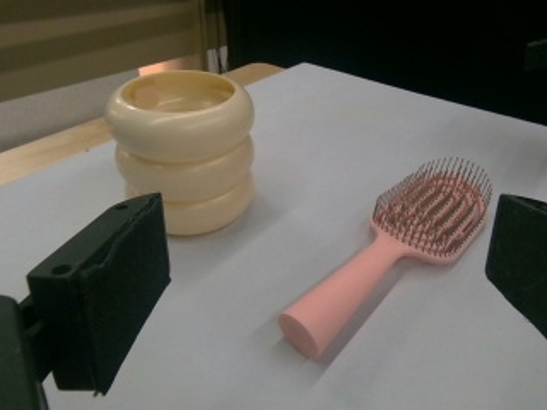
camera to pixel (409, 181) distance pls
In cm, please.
Around 36 centimeters
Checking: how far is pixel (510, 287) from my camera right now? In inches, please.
Around 3 inches
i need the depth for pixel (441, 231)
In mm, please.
Around 284 millimeters
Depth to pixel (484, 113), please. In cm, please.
Around 48 centimeters
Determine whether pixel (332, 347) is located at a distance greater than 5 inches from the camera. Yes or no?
Yes
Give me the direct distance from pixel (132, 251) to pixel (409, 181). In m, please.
Around 0.32 meters
